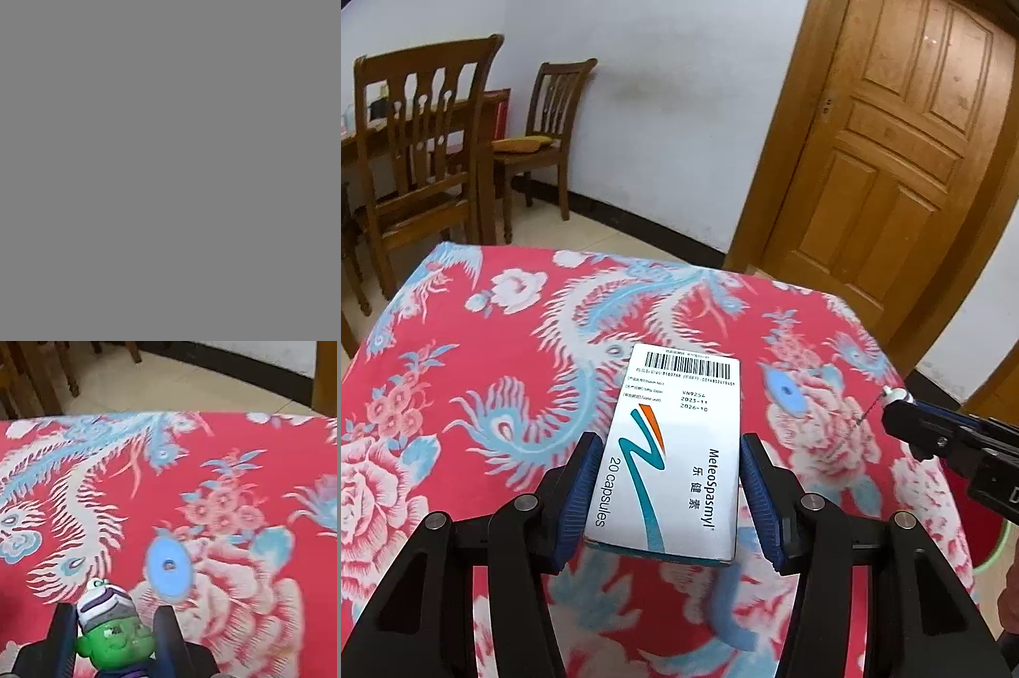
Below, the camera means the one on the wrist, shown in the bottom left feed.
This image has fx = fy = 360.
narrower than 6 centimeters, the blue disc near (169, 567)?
yes
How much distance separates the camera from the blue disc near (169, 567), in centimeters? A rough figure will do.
24 centimeters
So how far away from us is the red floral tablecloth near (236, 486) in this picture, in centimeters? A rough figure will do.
27 centimeters
